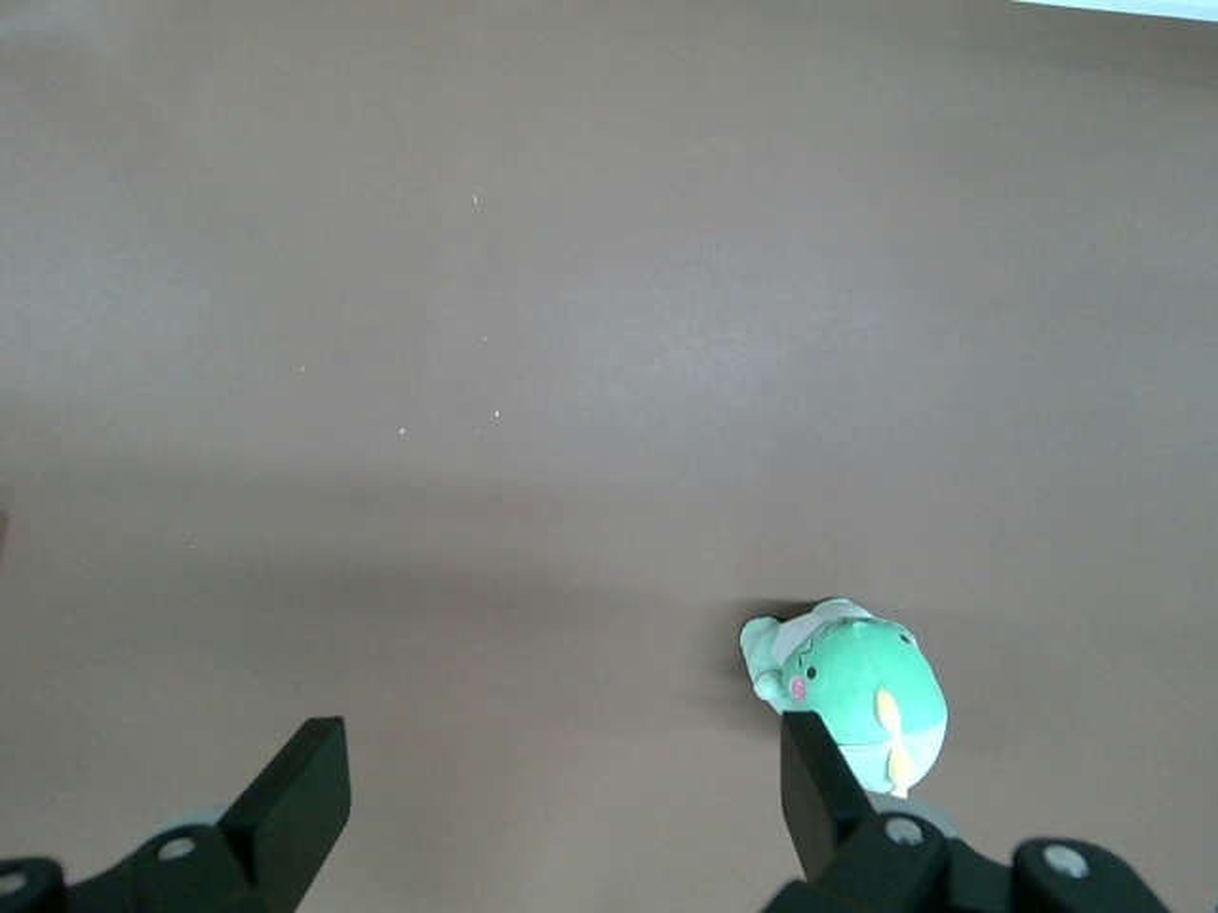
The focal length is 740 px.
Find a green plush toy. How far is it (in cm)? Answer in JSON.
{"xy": [844, 664], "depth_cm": 47.7}
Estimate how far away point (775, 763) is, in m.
0.655
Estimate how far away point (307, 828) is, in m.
0.129
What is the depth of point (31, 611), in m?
0.629
